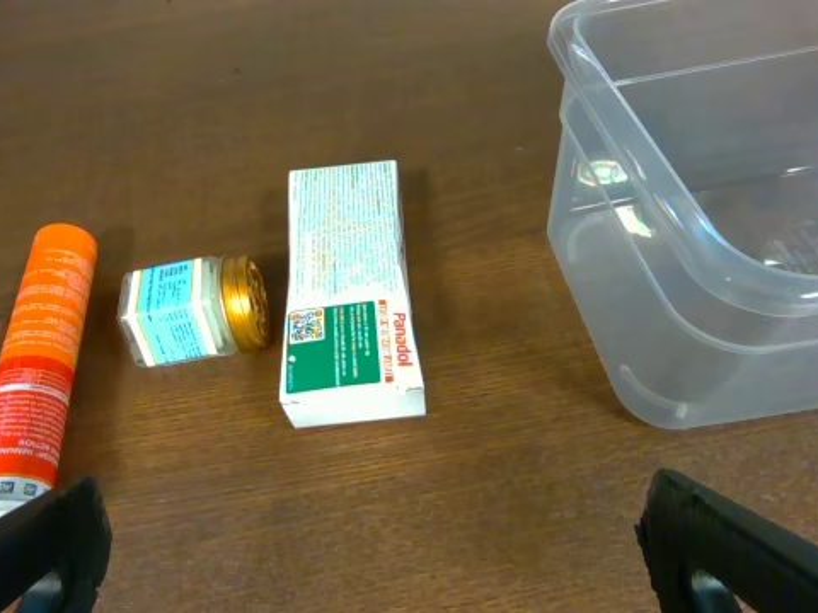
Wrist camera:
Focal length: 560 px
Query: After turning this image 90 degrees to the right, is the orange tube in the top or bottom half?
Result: Top
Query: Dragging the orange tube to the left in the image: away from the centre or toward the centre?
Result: Away from the centre
